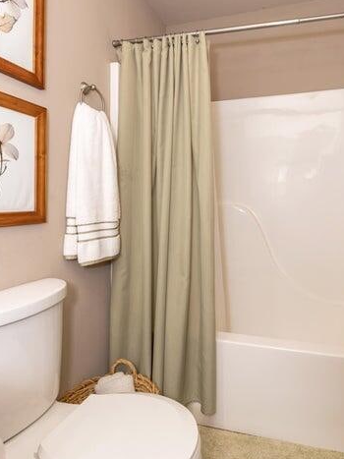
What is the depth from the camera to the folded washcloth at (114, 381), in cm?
153.6
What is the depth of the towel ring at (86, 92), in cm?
166.9
